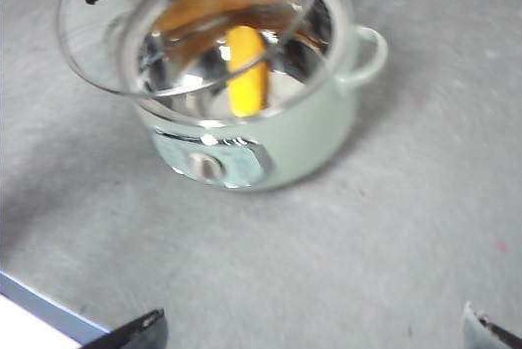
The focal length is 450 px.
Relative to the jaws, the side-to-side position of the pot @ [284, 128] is 1.4 inches to the left.
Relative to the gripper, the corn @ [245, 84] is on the left.
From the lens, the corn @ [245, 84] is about 19.3 inches away.
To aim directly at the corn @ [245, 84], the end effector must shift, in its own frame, up.
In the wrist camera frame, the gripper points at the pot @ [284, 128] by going up.
